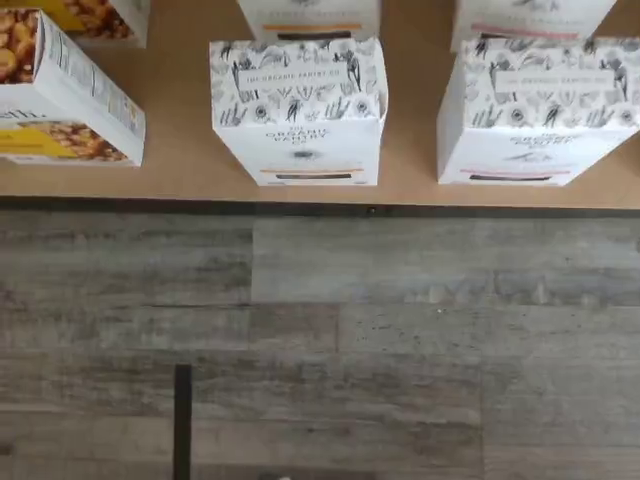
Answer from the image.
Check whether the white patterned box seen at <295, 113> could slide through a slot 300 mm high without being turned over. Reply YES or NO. YES
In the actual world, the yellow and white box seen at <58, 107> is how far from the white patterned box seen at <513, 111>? 332 mm
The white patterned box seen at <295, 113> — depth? 421 mm
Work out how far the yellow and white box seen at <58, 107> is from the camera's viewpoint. 457 mm
